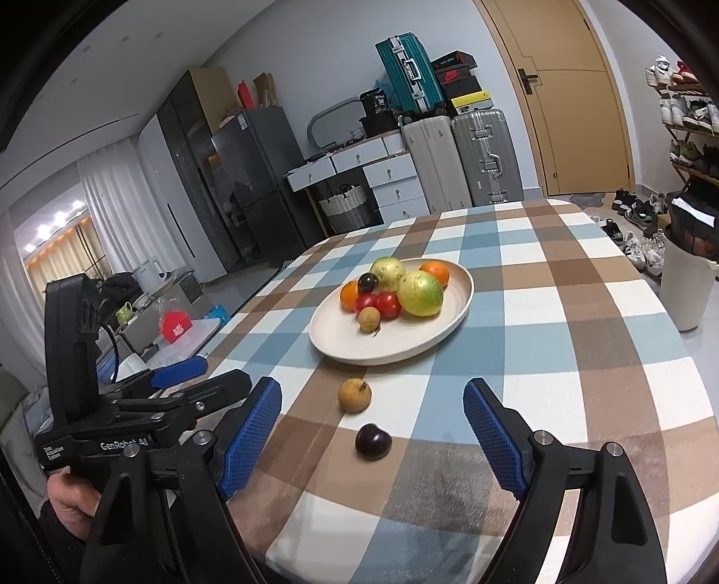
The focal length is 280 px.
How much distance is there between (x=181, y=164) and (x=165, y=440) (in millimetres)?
3281

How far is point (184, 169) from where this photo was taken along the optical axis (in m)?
2.16

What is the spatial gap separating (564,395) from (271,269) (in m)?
2.69

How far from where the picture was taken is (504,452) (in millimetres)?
73

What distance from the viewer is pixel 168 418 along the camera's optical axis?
0.318 feet

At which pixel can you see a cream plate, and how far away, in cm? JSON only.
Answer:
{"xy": [355, 346], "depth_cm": 30.4}

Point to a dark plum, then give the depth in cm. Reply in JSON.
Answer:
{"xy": [373, 441], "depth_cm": 17.8}

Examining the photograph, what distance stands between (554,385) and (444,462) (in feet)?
0.34

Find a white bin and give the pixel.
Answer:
(688, 288)

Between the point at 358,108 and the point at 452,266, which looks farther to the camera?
the point at 358,108

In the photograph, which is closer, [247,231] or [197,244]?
[247,231]

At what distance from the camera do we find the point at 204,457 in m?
0.06

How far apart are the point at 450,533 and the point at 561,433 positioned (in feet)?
0.33

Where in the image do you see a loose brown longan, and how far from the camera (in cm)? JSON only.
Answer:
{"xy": [354, 394], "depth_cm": 21.9}

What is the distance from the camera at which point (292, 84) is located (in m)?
1.79

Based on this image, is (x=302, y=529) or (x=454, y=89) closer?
(x=302, y=529)

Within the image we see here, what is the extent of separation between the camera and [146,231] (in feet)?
8.05

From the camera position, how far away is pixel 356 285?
36.1 centimetres

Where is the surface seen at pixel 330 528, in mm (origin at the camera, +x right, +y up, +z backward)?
(-29, -149, -144)

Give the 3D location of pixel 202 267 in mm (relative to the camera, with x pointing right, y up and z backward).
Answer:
(-2163, 555, -2994)

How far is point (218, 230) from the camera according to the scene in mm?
2585
